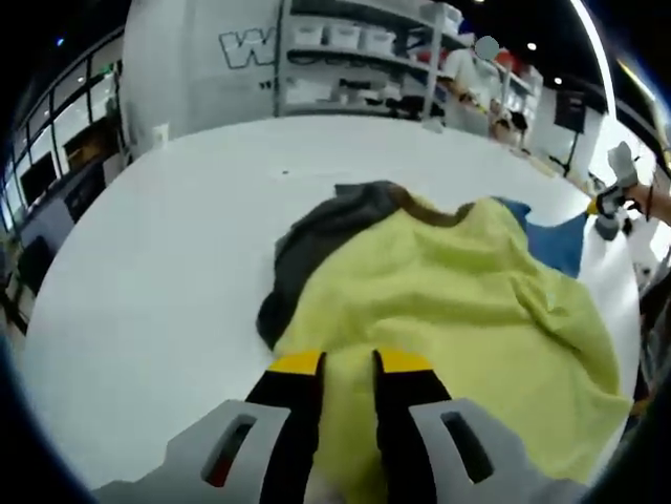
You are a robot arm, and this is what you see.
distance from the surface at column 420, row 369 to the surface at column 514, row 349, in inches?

It comes to 3.9 inches.

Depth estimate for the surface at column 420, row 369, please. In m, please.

I'd say 0.084 meters.

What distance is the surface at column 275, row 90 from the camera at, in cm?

Around 182.1 centimeters.

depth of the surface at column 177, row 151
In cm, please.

Around 44.8 centimeters.

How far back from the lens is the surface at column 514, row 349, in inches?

Maybe 4.5 inches.

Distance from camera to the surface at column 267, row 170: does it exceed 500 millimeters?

no

